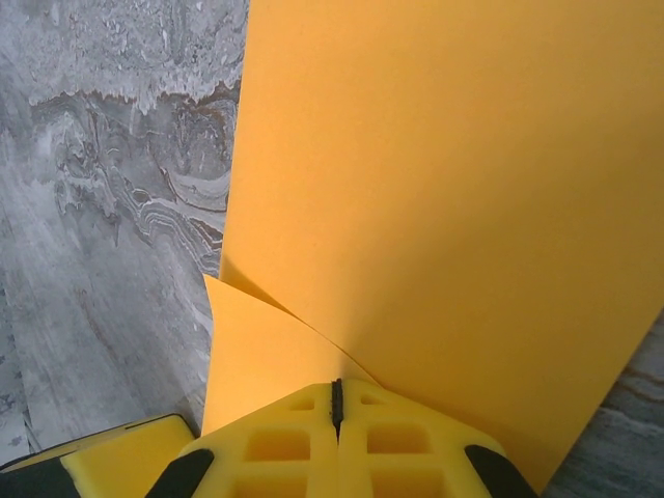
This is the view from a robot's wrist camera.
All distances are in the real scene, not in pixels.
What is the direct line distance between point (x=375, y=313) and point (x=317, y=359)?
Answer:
about 0.024 m
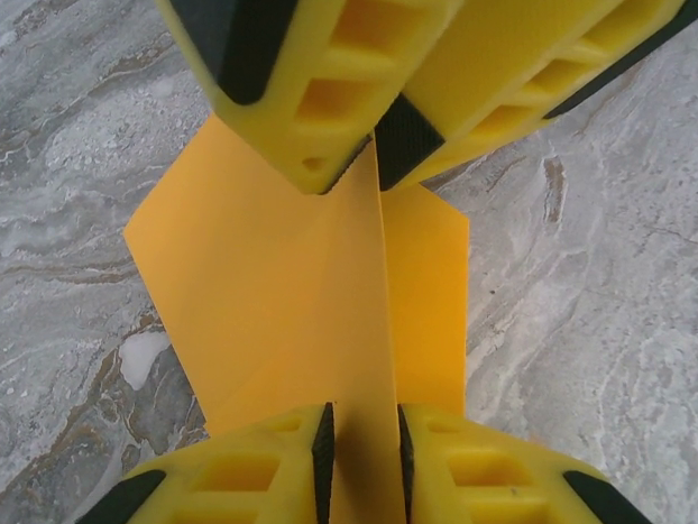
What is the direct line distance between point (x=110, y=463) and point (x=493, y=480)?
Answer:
about 0.124 m
